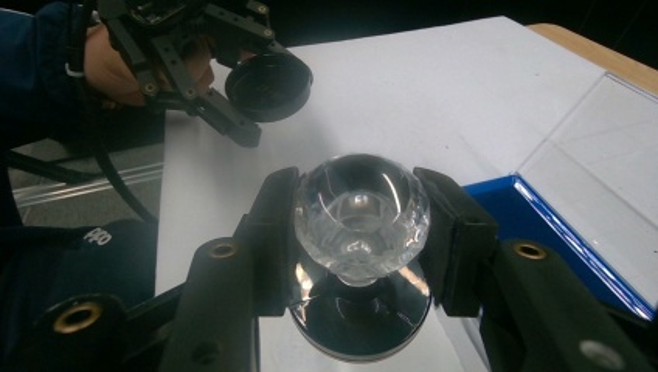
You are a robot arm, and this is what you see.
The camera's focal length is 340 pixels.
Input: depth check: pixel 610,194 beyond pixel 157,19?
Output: yes
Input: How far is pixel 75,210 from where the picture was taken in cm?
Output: 113.0 cm
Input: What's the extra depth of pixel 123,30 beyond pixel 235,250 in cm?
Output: 13.1 cm
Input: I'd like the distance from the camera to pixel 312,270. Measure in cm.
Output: 9.5 cm
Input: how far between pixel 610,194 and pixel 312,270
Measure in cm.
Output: 27.6 cm
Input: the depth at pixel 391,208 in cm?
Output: 8.1 cm
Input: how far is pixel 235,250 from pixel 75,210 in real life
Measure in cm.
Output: 135.1 cm
